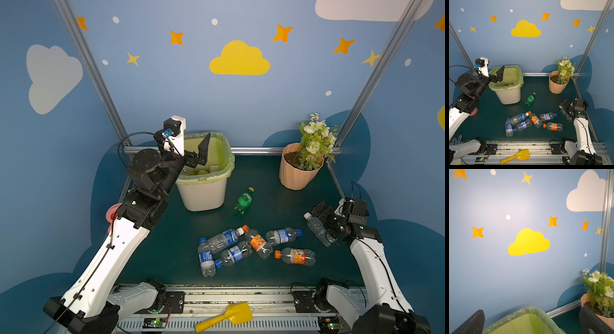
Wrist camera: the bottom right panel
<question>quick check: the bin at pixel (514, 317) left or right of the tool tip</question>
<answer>left</answer>
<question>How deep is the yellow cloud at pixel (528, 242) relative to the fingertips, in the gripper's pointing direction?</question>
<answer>41 centimeters</answer>
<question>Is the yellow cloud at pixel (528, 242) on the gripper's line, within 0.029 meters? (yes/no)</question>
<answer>no</answer>
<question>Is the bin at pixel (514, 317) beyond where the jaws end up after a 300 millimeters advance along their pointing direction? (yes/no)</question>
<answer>no</answer>
